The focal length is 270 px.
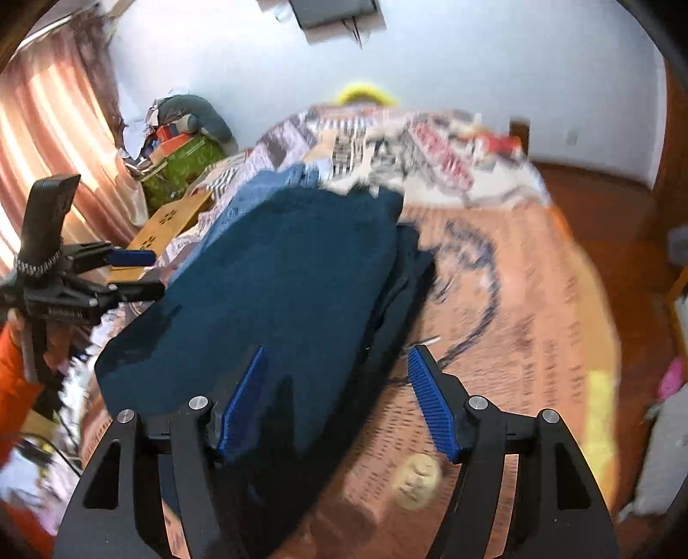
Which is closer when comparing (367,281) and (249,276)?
(367,281)

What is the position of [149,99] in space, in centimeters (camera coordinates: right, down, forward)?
(-143.7, -143.3, 127.9)

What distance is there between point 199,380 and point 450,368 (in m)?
0.194

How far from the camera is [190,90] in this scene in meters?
1.235

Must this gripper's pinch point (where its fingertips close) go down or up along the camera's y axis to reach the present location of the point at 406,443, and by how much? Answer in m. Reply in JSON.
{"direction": "down", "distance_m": 0.076}

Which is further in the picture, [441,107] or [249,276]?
[441,107]

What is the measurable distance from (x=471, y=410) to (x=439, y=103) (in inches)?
60.33

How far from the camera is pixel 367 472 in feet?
0.499

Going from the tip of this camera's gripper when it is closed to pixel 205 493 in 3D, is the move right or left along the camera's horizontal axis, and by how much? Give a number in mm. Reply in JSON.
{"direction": "left", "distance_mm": 30}

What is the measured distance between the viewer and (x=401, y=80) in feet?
3.453

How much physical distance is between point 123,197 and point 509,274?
2013 millimetres

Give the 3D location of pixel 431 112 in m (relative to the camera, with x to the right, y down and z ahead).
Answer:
(0.223, -0.401, 0.495)

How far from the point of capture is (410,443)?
16.0 centimetres

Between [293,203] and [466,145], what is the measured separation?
352mm

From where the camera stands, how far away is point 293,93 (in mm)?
1228

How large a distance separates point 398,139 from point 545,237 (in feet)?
1.247

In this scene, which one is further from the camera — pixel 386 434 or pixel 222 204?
pixel 222 204

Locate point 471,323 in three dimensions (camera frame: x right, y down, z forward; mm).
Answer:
(123, 34, 218)

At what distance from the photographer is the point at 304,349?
0.544 feet

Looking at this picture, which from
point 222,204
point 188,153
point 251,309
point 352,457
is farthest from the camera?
point 188,153

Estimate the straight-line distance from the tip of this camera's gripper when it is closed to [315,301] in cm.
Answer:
6.5

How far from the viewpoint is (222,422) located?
0.065 m

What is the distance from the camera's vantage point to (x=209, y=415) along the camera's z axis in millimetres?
67

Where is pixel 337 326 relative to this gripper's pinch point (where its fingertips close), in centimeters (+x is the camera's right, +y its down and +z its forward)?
(0.0, -1.0, 4.2)

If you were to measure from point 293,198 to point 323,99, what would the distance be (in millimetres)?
1362

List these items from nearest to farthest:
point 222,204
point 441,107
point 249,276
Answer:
point 249,276, point 222,204, point 441,107

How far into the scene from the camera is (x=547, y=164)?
43.71 inches
